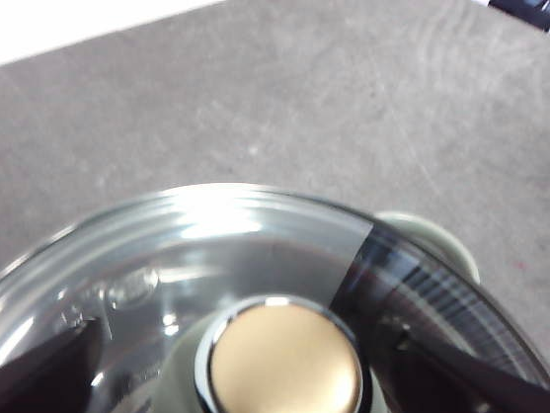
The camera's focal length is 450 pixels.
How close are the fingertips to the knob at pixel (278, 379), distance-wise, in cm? 2.2
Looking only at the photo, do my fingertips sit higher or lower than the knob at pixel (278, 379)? higher
